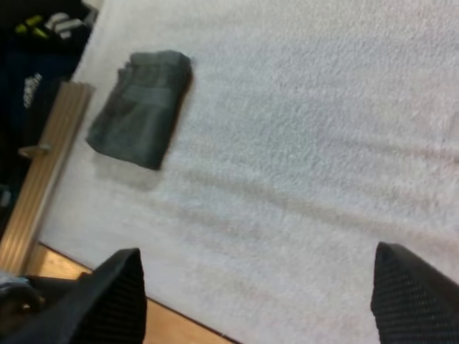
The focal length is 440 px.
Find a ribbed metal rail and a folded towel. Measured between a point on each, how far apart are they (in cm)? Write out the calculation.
Ribbed metal rail: pixel (39, 180), depth ≈ 69.8 cm
Folded towel: pixel (140, 107), depth ≈ 56.9 cm
Offset across the image ≈ 20.9 cm
Depth offset = 69.8 - 56.9 = 12.9 cm
Distance = √(offset across the image² + depth offset²) = √(20.9² + 12.9²) = 24.6 cm
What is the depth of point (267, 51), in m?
0.493
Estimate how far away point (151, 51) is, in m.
0.629
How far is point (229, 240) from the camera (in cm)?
46.0
